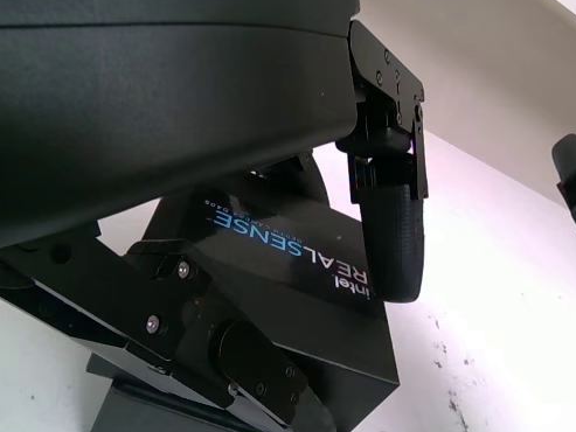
Prompt: Which lies at a shorter distance from the camera: the spot at pixel <453, 316> or the spot at pixel <515, 88>?
Response: the spot at pixel <453, 316>

Prompt: Depth estimate for the spot at pixel <425, 43>, please.
Response: approximately 51.1 centimetres

Prompt: Is the distance from the camera to the spot at pixel <129, 224> smaller than the distance from the camera to the spot at pixel <531, 124>? Return a boolean.
Response: true

